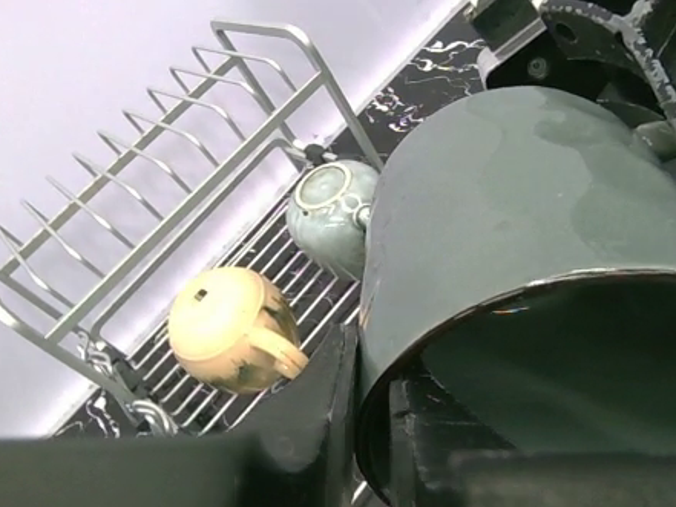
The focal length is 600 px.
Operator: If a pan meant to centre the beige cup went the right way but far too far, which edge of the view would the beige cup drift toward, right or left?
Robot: right
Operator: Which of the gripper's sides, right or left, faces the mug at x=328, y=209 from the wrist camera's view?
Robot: left
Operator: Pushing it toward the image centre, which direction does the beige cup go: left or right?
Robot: right
